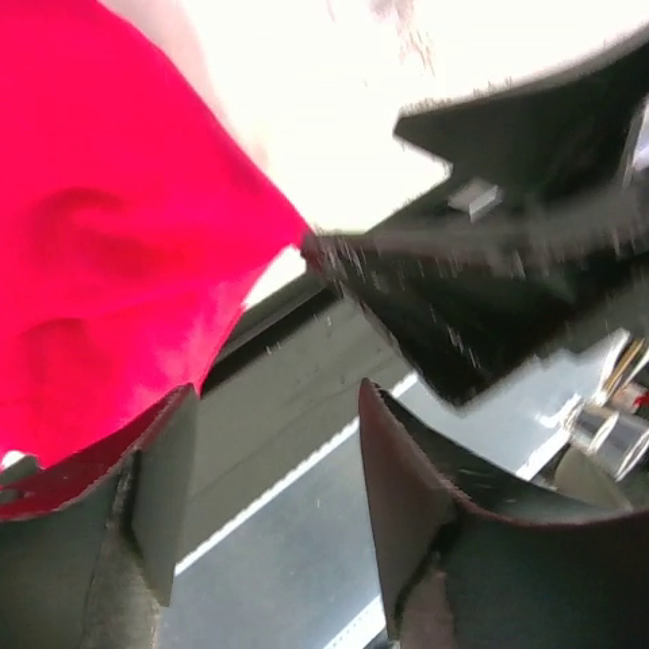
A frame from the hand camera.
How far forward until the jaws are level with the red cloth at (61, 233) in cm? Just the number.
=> 5.2
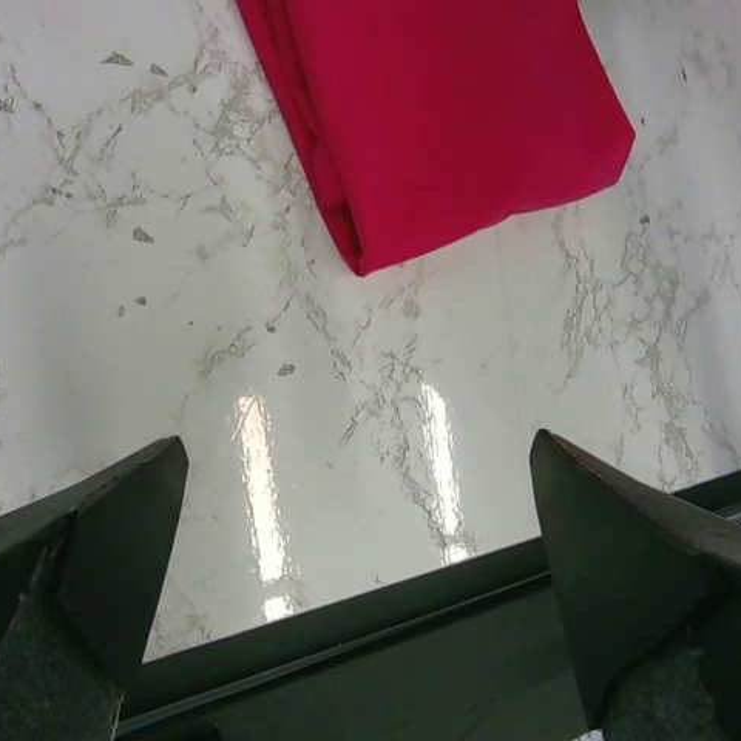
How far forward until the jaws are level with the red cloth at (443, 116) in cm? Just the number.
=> 28.9
